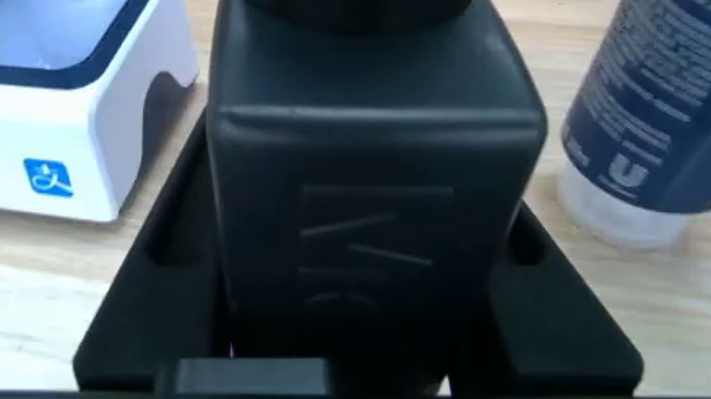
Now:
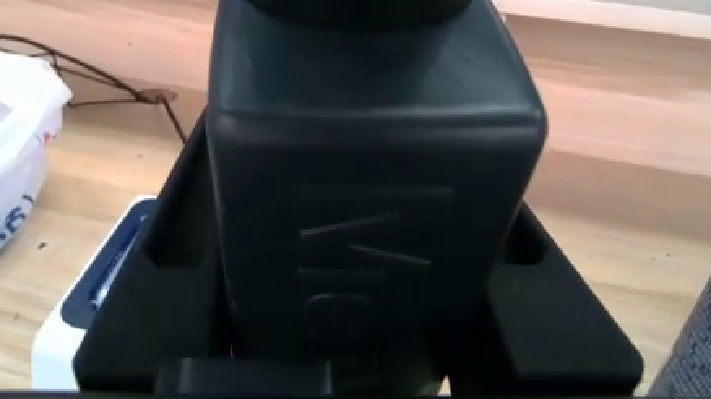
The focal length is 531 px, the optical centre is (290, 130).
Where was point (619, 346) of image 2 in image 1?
on the gripper
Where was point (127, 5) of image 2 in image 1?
out of view
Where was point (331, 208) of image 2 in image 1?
on the gripper
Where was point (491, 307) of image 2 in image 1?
on the gripper
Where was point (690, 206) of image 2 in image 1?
out of view
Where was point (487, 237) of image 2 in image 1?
on the gripper
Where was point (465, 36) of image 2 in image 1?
on the gripper
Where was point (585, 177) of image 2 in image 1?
out of view
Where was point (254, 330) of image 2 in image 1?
on the gripper
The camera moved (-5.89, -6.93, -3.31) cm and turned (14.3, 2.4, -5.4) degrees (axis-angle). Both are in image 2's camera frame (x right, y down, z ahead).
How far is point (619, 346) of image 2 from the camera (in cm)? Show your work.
In image 1: it moves with the camera, so can't triangulate
Depth: about 6.7 cm
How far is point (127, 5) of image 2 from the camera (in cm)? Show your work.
In image 1: out of view, so can't triangulate
Depth: about 59.3 cm
